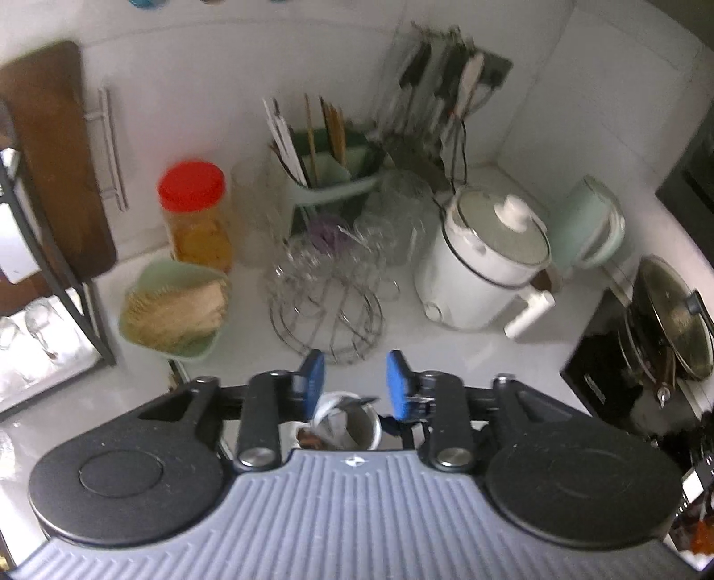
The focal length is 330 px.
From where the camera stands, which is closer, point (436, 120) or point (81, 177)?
point (81, 177)

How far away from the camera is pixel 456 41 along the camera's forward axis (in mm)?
419

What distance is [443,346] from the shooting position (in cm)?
52.5

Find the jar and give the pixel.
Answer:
(344, 424)

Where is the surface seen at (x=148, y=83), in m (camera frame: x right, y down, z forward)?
(-0.247, -0.235, 0.288)

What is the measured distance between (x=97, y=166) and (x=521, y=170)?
111.3 centimetres

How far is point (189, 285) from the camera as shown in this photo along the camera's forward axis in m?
0.42

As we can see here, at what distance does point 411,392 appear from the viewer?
9.7cm

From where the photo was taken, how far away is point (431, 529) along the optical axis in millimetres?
41

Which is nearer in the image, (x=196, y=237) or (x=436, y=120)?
(x=196, y=237)

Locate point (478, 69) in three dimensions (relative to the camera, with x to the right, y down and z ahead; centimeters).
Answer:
(19.6, -34.1, 43.4)

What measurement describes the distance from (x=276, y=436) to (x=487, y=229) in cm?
42.8

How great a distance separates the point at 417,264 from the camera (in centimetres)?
62.9

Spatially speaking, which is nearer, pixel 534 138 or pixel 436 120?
pixel 436 120

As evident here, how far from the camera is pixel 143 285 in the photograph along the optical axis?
0.39 meters

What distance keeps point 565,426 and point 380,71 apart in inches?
23.00

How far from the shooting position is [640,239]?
72.2 centimetres

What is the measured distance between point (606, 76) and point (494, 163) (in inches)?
20.35
